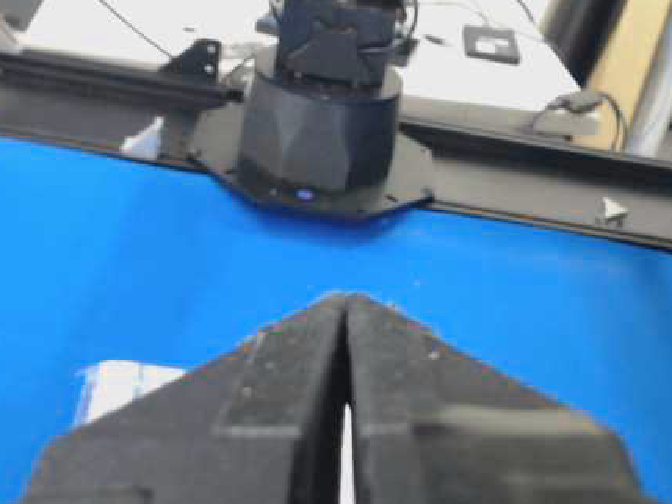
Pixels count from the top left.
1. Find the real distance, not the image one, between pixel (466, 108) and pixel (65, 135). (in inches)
18.0 in
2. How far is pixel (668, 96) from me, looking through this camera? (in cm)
262.7 cm
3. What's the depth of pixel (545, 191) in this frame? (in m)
0.940 m
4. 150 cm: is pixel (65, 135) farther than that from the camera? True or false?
false
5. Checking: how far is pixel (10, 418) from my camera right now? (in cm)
54.9 cm
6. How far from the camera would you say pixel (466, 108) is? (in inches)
44.4 in
